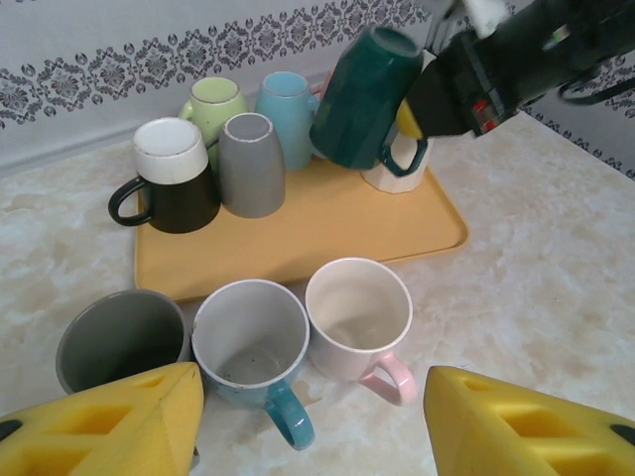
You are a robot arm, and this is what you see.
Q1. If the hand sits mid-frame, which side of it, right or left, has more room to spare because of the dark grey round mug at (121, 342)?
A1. right

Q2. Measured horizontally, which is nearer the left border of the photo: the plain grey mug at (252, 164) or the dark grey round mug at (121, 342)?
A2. the dark grey round mug

